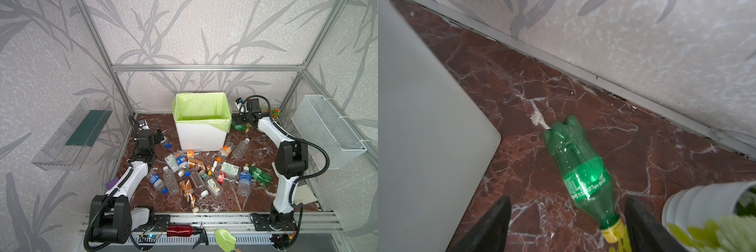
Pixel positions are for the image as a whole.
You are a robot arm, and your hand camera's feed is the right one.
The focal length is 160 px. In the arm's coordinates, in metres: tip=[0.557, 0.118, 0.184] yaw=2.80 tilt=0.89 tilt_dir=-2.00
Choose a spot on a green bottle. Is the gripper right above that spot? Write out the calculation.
Green bottle: at (579, 173)
Where the gripper would land: (552, 194)
Error right in the image ~ 0.032 m
Error up in the image ~ 0.024 m
Image right, in the arm's axes = (cos(yaw), sin(yaw)) = (cos(2.80), sin(2.80)) = (-0.942, 0.335)
Image up, in the arm's axes = (-sin(yaw), cos(yaw)) = (-0.335, -0.942)
Move = error right * image right + error up * image up = 0.032 * (-0.942, 0.335) + 0.024 * (-0.335, -0.942) = (-0.038, -0.012) m
Target = tip + move = (0.557, 0.118) + (-0.038, -0.012) = (0.519, 0.106) m
Length of the move = sqrt((-0.038)**2 + (-0.012)**2) = 0.040 m
Lined up (within 0.02 m)? 0.040 >= 0.02, so no
